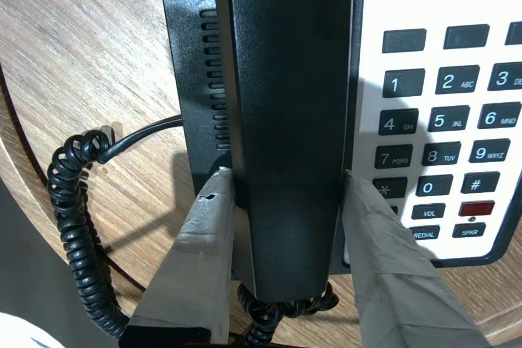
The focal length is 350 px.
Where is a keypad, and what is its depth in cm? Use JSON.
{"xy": [457, 78], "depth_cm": 13.1}
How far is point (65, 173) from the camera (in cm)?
18.8
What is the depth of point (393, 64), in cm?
12.8
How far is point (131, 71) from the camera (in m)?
0.177
